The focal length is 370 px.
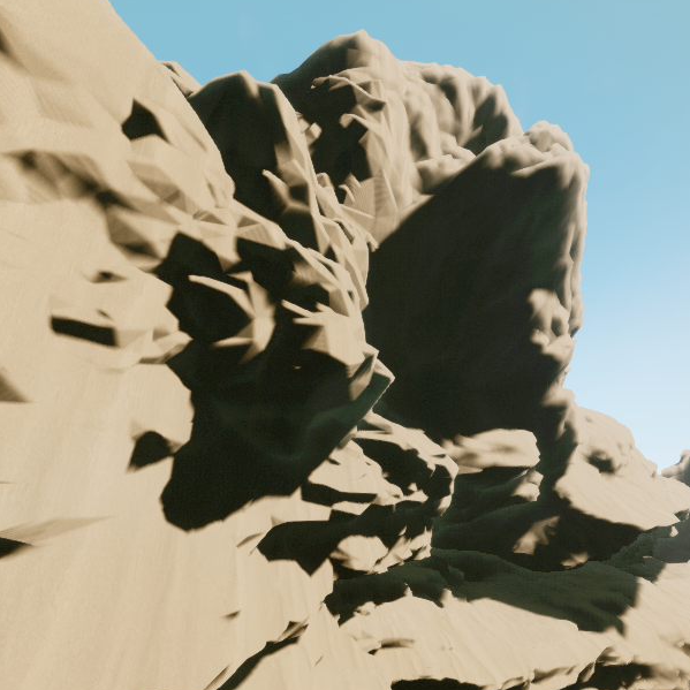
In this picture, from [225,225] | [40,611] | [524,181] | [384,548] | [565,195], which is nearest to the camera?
[40,611]

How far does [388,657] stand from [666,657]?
66.2 feet

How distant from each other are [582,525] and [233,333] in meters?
28.7

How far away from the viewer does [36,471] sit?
565 centimetres

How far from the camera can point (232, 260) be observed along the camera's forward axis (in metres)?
9.95

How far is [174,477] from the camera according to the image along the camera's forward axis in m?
8.78

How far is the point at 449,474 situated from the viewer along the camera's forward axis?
1929 cm

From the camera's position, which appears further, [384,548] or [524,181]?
[524,181]

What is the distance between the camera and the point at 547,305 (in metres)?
27.0

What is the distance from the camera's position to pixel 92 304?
7134 millimetres

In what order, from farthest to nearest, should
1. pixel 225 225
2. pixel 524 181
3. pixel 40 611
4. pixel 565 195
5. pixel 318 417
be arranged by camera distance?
pixel 565 195 > pixel 524 181 > pixel 318 417 > pixel 225 225 > pixel 40 611

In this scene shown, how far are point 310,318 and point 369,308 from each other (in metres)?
8.96

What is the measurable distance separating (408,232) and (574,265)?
15965 mm

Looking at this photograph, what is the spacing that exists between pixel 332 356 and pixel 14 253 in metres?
6.57

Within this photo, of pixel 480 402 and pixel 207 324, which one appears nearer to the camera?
pixel 207 324

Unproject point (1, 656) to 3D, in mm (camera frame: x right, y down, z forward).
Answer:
(-4668, 4220, 5177)

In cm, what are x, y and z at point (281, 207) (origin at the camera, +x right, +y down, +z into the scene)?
(-228, -497, 1319)

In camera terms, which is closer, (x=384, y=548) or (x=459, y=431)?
(x=384, y=548)

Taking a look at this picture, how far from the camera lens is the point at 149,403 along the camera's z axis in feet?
26.4

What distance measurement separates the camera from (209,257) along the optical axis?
9803 millimetres

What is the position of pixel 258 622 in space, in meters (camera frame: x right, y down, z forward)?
(-2.11, 6.77, 9.23)

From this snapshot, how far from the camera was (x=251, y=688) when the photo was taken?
366 inches

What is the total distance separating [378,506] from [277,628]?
683 cm
